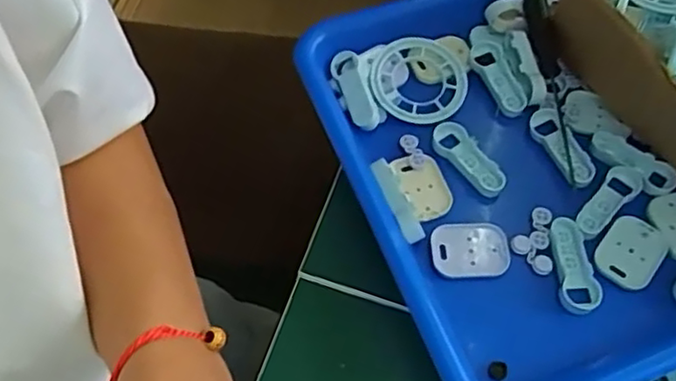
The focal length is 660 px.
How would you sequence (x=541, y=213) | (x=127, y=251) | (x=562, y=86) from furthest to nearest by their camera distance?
(x=562, y=86), (x=541, y=213), (x=127, y=251)

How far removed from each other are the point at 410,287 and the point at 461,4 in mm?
192

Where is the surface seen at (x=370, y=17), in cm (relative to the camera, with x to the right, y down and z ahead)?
(2.0, -10.3, 39.3)

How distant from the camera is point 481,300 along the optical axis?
0.334 m

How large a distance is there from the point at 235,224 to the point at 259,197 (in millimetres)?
47

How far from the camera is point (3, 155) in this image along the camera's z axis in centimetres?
23.3

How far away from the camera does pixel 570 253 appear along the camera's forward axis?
0.341 m

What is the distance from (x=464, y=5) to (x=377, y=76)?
7.3cm

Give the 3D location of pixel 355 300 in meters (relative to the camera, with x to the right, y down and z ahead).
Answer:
(0.009, 0.056, 0.337)

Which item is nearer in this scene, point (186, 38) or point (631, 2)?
point (631, 2)

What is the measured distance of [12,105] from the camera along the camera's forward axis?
0.230 m

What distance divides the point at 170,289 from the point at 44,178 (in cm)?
7.2

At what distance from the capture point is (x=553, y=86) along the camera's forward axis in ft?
1.283

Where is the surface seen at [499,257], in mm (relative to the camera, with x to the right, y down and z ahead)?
(84, 35, 344)

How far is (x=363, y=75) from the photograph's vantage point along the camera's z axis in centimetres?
39.5

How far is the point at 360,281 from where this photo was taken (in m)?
0.341

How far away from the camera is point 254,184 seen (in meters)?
0.732

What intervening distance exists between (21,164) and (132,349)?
8.2 cm

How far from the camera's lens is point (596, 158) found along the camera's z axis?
369 millimetres

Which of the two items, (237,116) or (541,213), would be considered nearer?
(541,213)

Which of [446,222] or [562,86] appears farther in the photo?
[562,86]

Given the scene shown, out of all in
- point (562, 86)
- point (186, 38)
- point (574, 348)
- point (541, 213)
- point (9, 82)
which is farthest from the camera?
point (186, 38)

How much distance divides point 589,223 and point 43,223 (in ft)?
0.869
